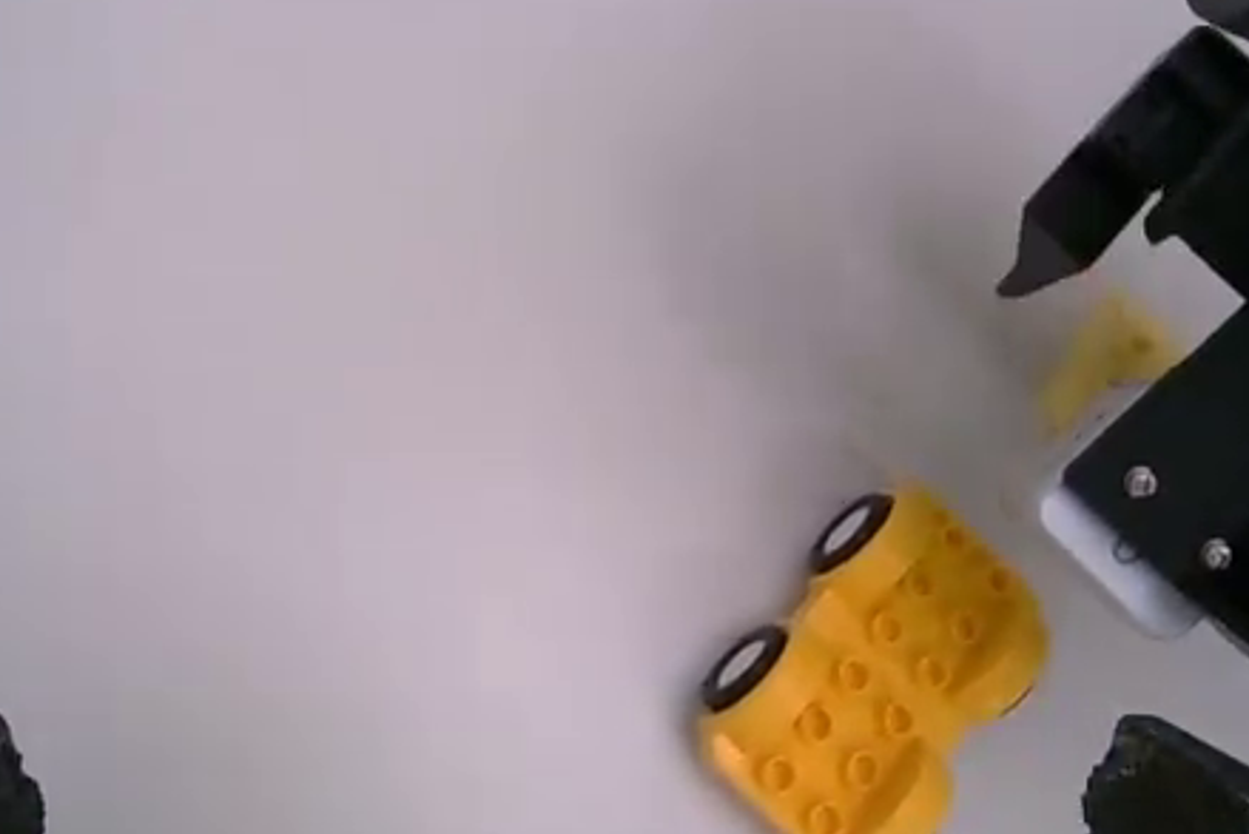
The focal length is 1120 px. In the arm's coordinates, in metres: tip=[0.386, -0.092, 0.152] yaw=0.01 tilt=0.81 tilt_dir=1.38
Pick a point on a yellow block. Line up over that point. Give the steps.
Yellow block: at (1111, 365)
Spot straight below the gripper: (396, 771)
Offset right in the picture ≈ 0.206 m
Offset up in the picture ≈ 0.113 m
Picture right, in the arm's axes = (cos(yaw), sin(yaw)) = (cos(0.01), sin(0.01)) = (1.000, 0.010)
Picture up, in the arm's axes = (-sin(yaw), cos(yaw)) = (-0.010, 1.000)
Move = offset right × picture right + offset up × picture up = 0.206 × (1.000, 0.010) + 0.113 × (-0.010, 1.000) = (0.205, 0.115) m
Goal = tip + move = (0.386, -0.092) + (0.205, 0.115) = (0.591, 0.023) m
Length of the move = √(0.205² + 0.115²) = 0.235 m
Lined up already (within 0.02 m)? 0.235 ≥ 0.02, so no
